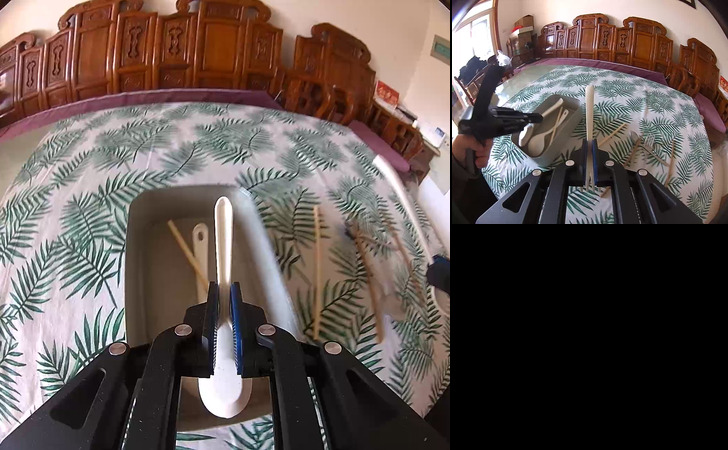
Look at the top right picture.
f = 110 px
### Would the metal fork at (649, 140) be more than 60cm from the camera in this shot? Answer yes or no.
No

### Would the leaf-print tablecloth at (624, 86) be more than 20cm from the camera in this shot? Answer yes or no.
Yes

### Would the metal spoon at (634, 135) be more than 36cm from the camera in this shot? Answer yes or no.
No

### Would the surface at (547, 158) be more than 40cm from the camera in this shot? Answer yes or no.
No

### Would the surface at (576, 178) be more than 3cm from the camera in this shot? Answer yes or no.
Yes

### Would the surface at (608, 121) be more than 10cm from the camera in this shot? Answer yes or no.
Yes

